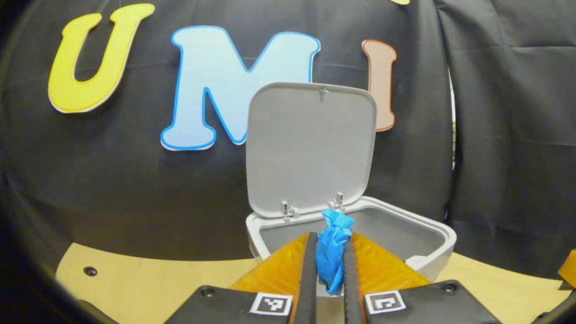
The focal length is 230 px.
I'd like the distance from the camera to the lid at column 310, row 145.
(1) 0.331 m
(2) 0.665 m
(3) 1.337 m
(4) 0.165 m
(1) 0.331 m
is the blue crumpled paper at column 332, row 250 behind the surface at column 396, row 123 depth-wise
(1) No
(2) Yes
(1) No
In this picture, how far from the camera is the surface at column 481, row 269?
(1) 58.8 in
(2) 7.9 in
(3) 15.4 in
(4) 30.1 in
(3) 15.4 in
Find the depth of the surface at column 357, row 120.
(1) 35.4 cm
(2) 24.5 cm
(1) 35.4 cm
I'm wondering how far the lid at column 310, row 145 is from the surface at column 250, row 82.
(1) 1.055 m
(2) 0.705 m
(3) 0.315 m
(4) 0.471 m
(3) 0.315 m
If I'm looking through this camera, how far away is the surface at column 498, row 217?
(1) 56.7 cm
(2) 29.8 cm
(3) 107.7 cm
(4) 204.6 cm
(1) 56.7 cm
